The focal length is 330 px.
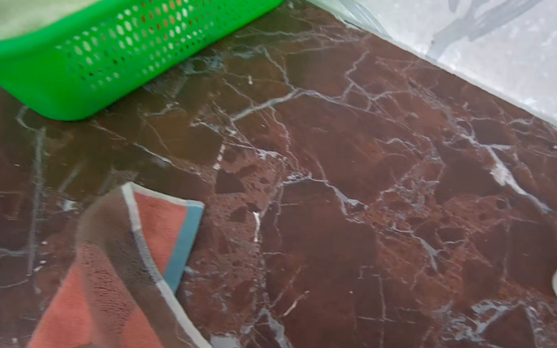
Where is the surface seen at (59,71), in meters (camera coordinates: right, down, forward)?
(-0.166, -0.072, 0.304)

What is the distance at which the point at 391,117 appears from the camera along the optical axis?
0.348m

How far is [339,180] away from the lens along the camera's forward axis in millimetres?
307

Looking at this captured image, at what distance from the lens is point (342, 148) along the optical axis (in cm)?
32.8

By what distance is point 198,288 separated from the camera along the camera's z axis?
25.8 cm

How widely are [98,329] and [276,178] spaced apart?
0.169m

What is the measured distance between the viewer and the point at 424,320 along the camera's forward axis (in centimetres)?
23.0

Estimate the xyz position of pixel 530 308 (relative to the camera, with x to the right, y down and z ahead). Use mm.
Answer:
(204, 101, 227)

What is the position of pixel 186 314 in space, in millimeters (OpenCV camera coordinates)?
(-66, 98, 247)

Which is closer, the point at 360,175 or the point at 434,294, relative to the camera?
the point at 434,294

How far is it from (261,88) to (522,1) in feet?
0.946

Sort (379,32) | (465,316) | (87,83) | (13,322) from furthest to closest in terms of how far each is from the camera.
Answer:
(379,32), (87,83), (13,322), (465,316)

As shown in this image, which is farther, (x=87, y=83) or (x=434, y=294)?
(x=87, y=83)

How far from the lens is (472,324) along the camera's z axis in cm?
22.5

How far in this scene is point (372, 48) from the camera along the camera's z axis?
41.1 centimetres

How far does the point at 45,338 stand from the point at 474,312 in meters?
0.304

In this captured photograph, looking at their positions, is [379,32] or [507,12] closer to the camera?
[507,12]

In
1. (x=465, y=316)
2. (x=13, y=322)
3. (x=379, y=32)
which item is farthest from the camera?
(x=379, y=32)

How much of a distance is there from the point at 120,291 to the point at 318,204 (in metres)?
0.160

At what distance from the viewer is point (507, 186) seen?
29.2 cm

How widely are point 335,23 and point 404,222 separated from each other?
273mm

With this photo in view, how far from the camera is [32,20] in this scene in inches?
13.36

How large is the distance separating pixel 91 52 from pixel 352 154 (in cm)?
23.3
